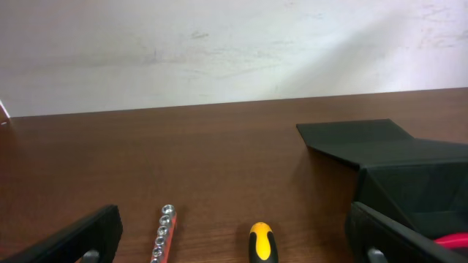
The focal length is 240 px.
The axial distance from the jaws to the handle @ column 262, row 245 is 90 mm.
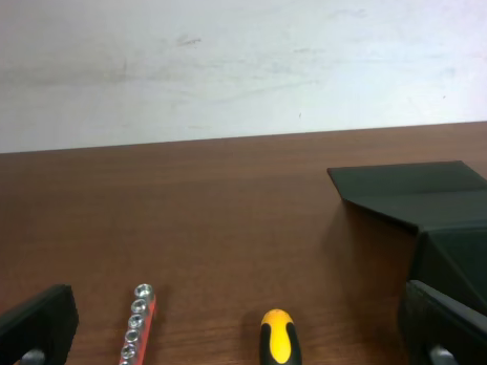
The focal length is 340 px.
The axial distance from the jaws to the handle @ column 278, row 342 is 90 mm.
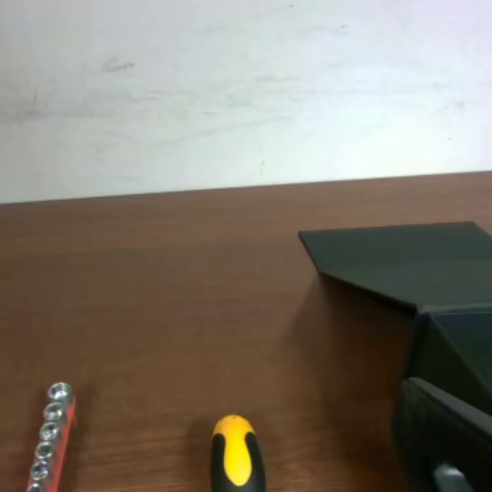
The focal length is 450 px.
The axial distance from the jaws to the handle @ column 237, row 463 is 86 mm.
